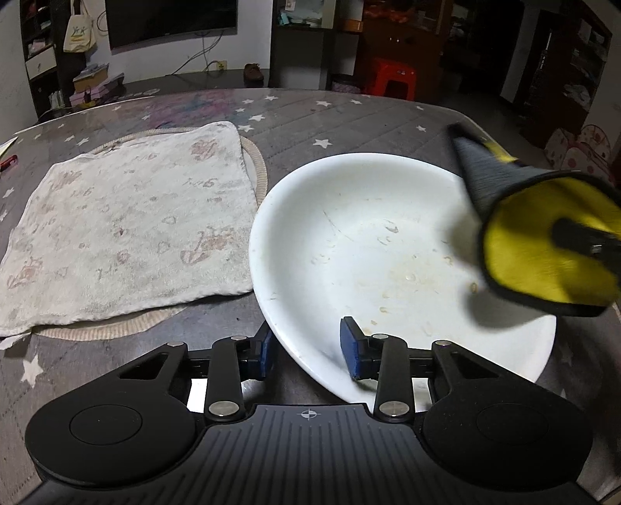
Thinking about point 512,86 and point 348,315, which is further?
point 512,86

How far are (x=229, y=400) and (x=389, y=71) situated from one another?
2179mm

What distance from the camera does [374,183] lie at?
0.253m

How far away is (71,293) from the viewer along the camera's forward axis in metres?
0.173

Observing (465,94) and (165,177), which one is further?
(465,94)

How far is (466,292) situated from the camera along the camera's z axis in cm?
20.0

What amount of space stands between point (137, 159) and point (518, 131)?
4.097 meters

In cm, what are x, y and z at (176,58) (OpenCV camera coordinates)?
(-103.0, -152.9, 170.0)

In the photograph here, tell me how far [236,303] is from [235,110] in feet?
1.109

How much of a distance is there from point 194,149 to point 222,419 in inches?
13.08

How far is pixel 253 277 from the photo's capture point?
0.506 feet

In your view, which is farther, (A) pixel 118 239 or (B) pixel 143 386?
(A) pixel 118 239

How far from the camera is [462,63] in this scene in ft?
9.737

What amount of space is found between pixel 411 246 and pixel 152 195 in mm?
250

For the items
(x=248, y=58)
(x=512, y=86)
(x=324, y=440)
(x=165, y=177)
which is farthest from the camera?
(x=512, y=86)

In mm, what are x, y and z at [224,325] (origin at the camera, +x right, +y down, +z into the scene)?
(-54, 46, 178)

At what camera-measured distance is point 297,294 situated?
0.171 metres

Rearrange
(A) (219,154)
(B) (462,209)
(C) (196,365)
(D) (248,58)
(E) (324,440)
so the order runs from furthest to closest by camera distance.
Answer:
(D) (248,58) > (A) (219,154) > (B) (462,209) > (C) (196,365) > (E) (324,440)

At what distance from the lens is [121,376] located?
0.065 metres

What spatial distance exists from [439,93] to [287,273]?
376.1 cm

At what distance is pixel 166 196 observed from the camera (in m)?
0.258

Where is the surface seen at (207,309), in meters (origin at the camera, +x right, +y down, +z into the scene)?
(-0.068, 0.037, 0.184)

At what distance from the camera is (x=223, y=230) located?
0.232 m
